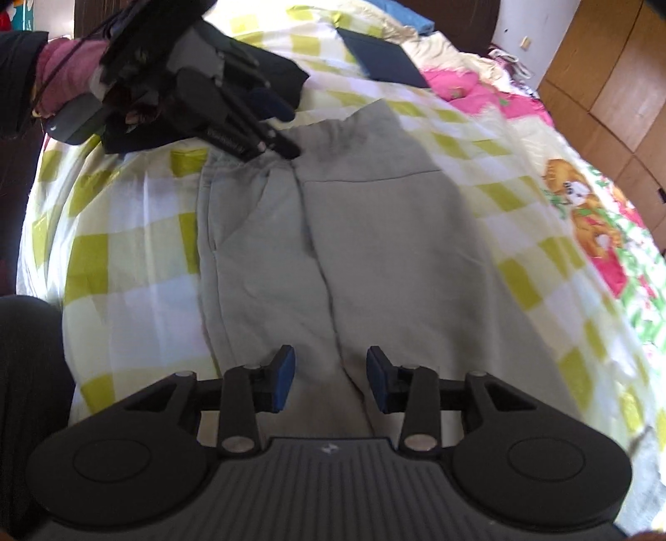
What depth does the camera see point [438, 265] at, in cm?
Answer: About 19.4 centimeters.
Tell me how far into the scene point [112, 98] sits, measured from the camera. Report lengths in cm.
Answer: About 14.3 centimeters.
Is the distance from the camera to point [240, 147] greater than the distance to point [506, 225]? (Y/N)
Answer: N.
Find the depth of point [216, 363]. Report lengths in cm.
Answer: About 14.4 centimeters.
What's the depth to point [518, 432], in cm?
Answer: About 5.3 centimeters.
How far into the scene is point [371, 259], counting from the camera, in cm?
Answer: About 18.8 centimeters.
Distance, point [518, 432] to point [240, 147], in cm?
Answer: About 21.3 centimeters.
